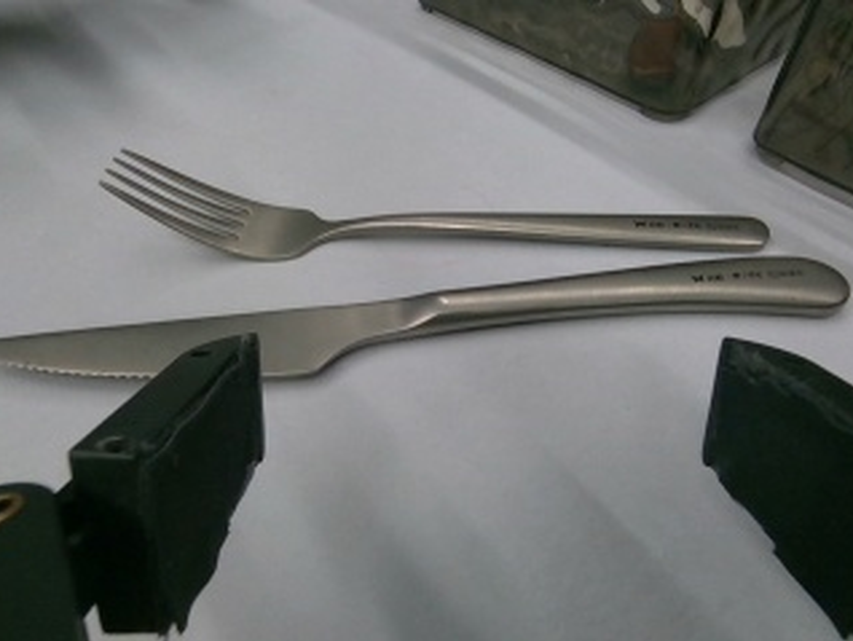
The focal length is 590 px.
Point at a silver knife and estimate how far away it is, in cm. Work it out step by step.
Location: (755, 285)
Opposite edges: (36, 369), (844, 281)
Size in pixels = √((844 − 36)² + (369 − 281)²) = 813 px
Actual size ≈ 20.7 cm
Distance from the camera = focal length × actual size ÷ size in pixels = 590 × 20.7 ÷ 813 = 15.0 cm
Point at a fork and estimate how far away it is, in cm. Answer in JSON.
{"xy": [250, 229], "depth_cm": 18.0}
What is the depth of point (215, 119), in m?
0.229
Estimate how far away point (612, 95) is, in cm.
21.7
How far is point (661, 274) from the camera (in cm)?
15.2
